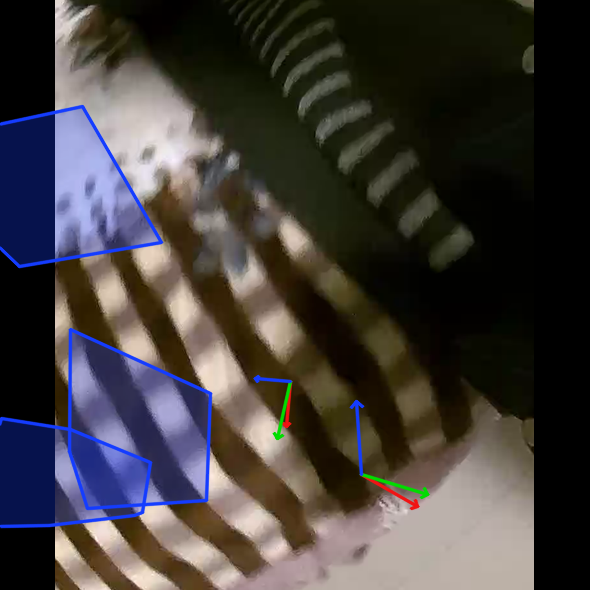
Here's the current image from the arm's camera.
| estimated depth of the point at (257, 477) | 5.2in |
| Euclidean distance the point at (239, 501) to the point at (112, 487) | 2.1in |
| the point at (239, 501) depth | 5.1in |
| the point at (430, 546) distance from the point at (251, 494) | 20.4in |
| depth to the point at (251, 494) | 5.1in |
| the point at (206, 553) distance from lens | 4.9in |
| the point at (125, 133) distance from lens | 7.7in |
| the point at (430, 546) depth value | 19.0in |
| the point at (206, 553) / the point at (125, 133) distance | 8.3in |
